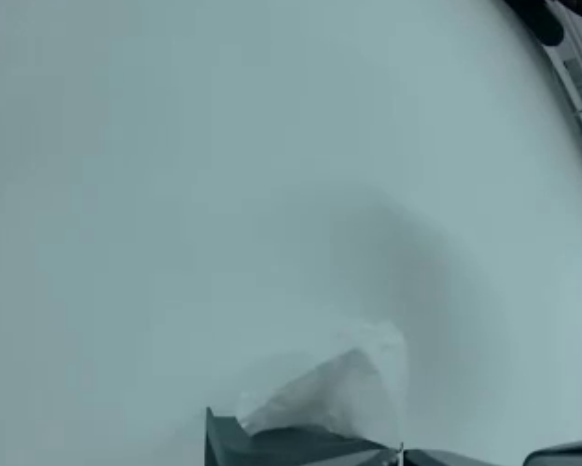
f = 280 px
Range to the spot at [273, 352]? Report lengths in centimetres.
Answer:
27.2 centimetres
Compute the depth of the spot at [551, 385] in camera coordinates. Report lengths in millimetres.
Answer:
560 millimetres
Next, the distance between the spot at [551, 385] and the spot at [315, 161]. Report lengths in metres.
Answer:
1.036 metres
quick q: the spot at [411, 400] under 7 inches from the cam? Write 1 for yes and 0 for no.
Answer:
0
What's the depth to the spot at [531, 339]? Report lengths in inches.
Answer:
20.5 inches
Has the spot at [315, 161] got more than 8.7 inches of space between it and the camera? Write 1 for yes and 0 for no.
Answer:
1
